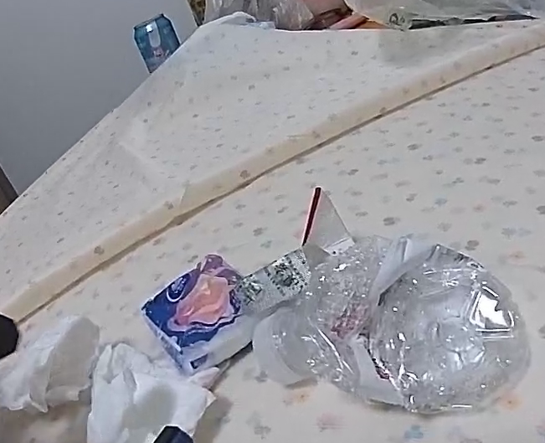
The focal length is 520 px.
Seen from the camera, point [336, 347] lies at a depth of 19.0 cm.
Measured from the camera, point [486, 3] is 43.3 cm away.
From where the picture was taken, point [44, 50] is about 141.6 cm away.
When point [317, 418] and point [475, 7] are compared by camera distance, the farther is point [475, 7].
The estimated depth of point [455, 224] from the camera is 27.2 cm.
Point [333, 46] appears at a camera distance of 57.6 cm.
